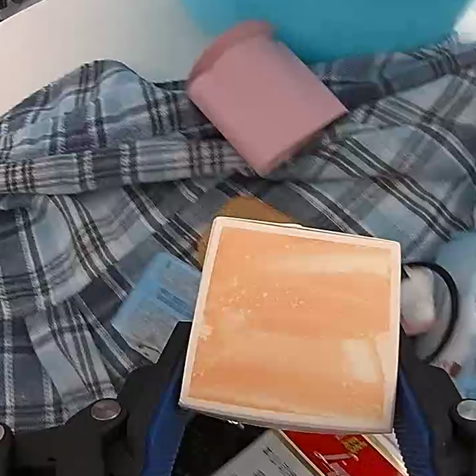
Quick check: the orange soap at (294, 341) wider than 1.4 inches? Answer: Yes
